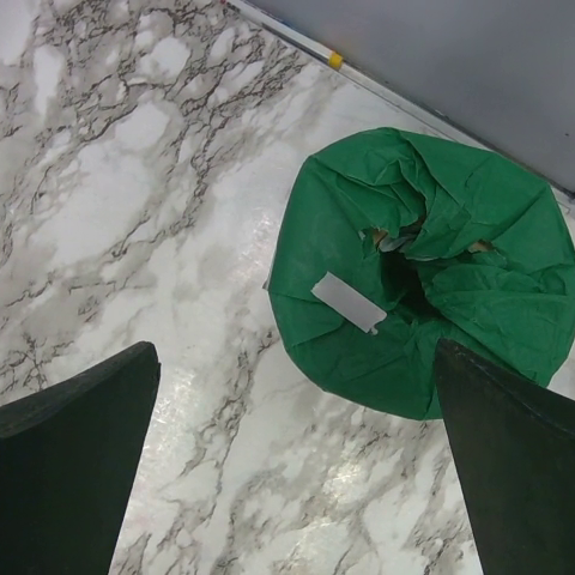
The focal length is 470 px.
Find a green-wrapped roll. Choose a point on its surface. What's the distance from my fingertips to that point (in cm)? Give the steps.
Where the fingertips would meet: at (294, 352), depth ≈ 14.9 cm
Green-wrapped roll: at (430, 276), depth ≈ 17.7 cm
Forward = object depth − fingertip depth = 17.7 − 14.9 = 2.8 cm
Right of the fingertips ≈ 5.0 cm
Down from the fingertips ≈ -2.5 cm
Total distance = √(forward² + right² + down²) = √(2.8² + 5.0² + (-2.5)²) = 6.3 cm
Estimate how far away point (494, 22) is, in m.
0.220
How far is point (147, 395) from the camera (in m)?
0.140
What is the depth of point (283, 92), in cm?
27.9
